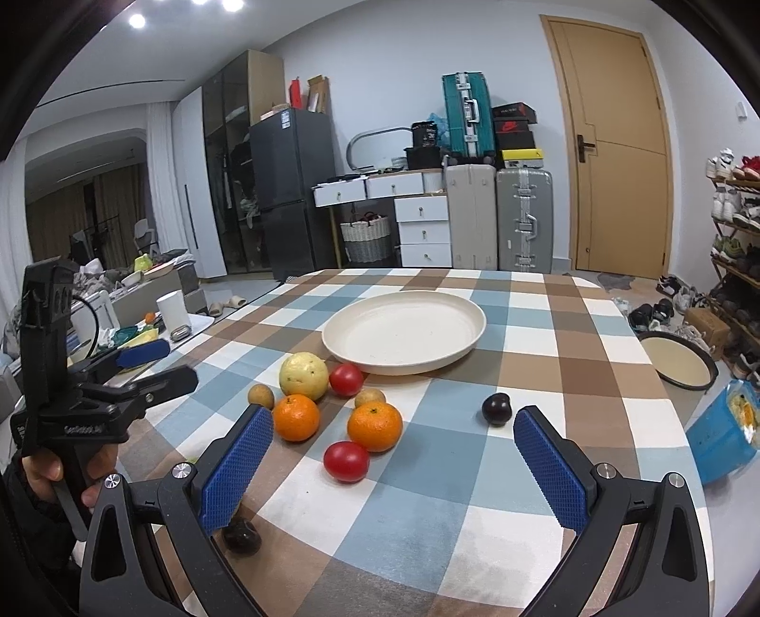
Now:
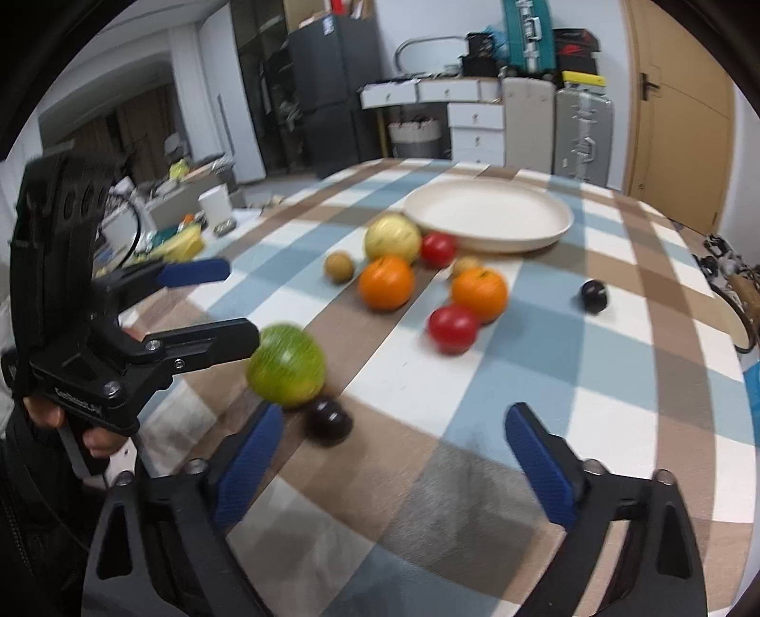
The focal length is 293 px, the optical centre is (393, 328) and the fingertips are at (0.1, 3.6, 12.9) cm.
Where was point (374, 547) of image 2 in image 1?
out of view
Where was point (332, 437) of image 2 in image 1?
[244, 550]
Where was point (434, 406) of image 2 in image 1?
[330, 528]
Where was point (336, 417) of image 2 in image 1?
[248, 534]
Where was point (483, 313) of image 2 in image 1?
[375, 446]
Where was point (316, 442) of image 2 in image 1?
[230, 553]
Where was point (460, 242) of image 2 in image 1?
[369, 370]
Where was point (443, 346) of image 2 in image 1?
[338, 477]
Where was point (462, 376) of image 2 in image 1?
[355, 502]
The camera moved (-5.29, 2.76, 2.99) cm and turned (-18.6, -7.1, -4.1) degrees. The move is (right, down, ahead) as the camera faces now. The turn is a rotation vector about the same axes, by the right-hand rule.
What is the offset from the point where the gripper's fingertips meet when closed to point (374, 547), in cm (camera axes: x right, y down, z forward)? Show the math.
Match in image 1: out of view, so can't triangulate
Depth by eye ~ 11.3 cm
Right of the camera ~ -1.0 cm
Down from the camera ~ 10.7 cm
From the fingertips = (right, down, depth) - fingertips = (-1.0, 10.7, 11.3) - (0.1, 3.6, 12.9) = (-1.1, 7.1, -1.6) cm
If I closed now, would that point be between the fingertips? no
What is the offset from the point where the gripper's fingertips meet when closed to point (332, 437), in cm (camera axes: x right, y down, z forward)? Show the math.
Match in image 1: (244, 550)
Lens distortion: too large to triangulate
Depth by eye ~ 15.1 cm
Right of the camera ~ -3.4 cm
Down from the camera ~ 6.0 cm
From the fingertips = (right, down, depth) - fingertips = (-3.4, 6.0, 15.1) - (0.1, 3.6, 12.9) = (-3.5, 2.4, 2.2) cm
If I closed now, would that point be between the fingertips? no
